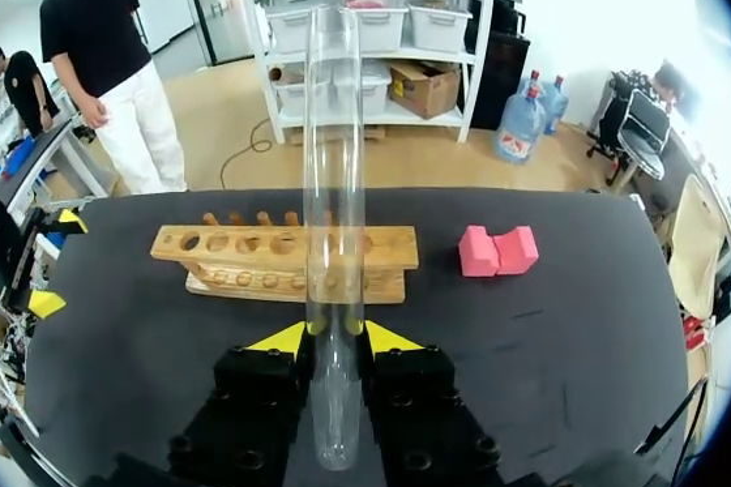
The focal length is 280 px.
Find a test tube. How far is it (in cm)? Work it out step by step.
Location: (336, 204)
Opposite edges: (306, 238), (362, 238)
Apparent span = 362 − 306 = 56 px
Real span ≈ 1.9 cm
Depth = focal length × real span ÷ apparent span = 280 × 1.9 ÷ 56 = 9.5 cm
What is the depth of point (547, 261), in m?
0.277
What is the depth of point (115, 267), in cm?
29.9
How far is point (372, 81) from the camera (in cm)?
130.0
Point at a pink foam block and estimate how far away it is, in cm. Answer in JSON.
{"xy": [514, 246], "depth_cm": 25.8}
